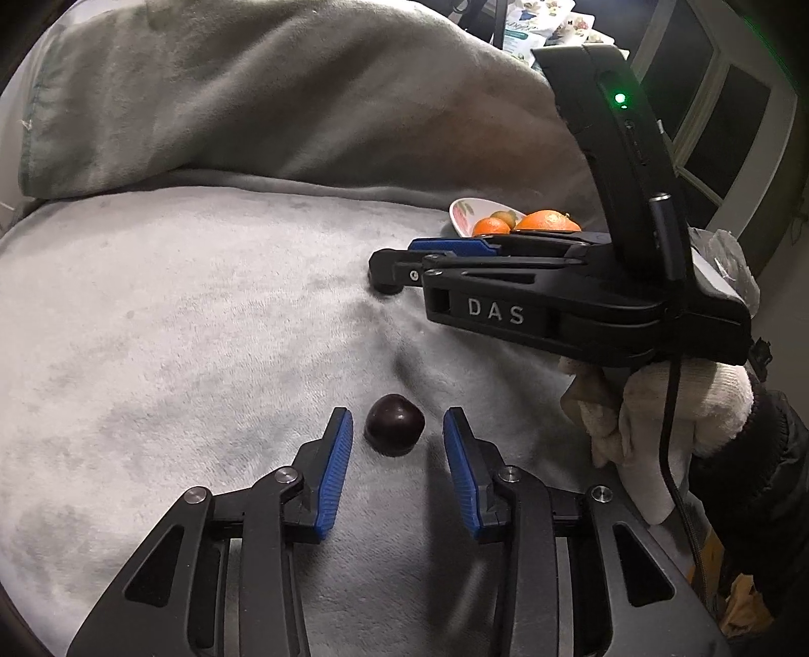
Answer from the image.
Q: open gripper how much for the plum at column 393, row 425?
A: About 0.023 m across.
Q: Give me the direct distance from the blanket at column 177, row 354 to the plum at column 393, row 425.
A: It comes to 0.105 m.
